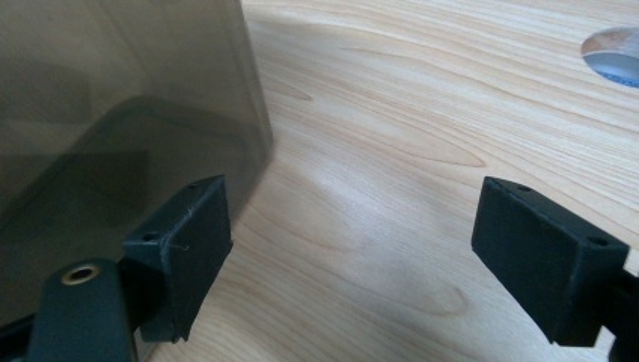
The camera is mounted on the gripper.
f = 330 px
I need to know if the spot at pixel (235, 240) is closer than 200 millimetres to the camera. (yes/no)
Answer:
yes
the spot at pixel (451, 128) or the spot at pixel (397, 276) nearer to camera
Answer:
spot at pixel (397, 276)
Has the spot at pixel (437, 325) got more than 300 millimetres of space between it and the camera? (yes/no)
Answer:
no
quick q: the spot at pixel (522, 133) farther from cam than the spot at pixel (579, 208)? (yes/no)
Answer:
yes
